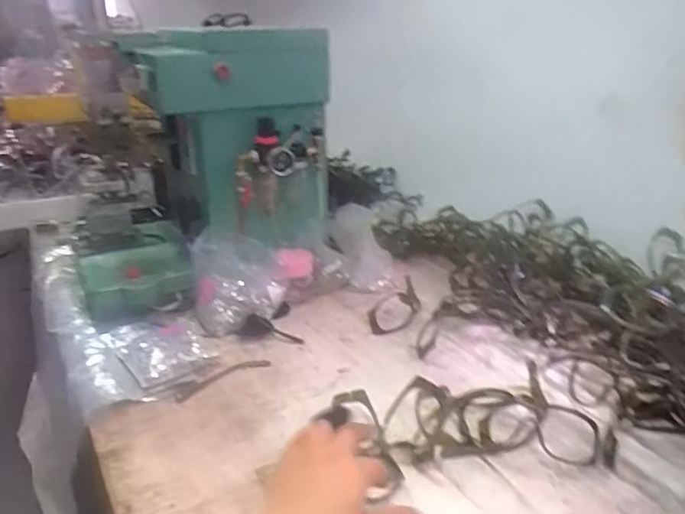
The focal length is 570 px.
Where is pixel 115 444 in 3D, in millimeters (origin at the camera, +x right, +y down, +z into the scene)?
(-251, 207, 629)

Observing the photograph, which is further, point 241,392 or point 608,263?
point 608,263

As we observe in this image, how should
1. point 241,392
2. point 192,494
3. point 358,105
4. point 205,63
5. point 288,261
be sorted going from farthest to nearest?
point 358,105
point 288,261
point 205,63
point 241,392
point 192,494

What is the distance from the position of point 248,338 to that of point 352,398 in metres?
0.239

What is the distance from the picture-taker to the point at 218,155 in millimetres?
967

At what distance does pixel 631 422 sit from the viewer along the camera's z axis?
63.5 centimetres

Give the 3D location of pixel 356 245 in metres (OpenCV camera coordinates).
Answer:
(0.026, -0.020, 1.029)

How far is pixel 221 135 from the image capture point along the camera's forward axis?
931mm

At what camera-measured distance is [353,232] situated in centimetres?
103.8

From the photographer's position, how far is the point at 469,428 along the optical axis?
0.648 metres

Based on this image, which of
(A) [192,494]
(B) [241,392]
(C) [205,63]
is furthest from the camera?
(C) [205,63]

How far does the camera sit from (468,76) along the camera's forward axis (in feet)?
4.751

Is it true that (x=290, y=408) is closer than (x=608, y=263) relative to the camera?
Yes

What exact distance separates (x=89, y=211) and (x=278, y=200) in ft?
1.131

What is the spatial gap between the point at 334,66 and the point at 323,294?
0.547 m

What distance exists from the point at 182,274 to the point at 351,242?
12.08 inches

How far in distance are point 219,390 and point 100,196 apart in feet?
1.559

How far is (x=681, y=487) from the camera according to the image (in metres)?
0.558

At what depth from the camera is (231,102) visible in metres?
0.882

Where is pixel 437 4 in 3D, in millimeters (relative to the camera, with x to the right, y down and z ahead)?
(205, -543, 1226)

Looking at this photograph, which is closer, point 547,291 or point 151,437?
point 151,437

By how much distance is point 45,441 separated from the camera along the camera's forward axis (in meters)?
1.012

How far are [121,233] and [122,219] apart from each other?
0.028 m
